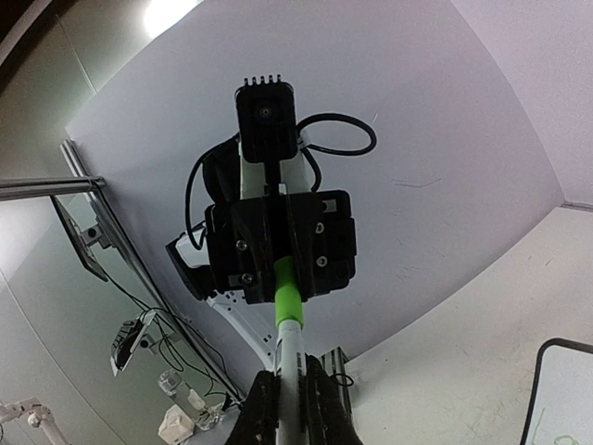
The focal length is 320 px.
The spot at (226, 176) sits 28.3 cm from the camera.
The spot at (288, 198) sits 18.5 cm from the camera.
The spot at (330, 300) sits 75.1 cm from the camera.
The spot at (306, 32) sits 66.3 cm from the camera.
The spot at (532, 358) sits 37.1 cm from the camera.
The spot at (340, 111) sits 68.8 cm from the camera.
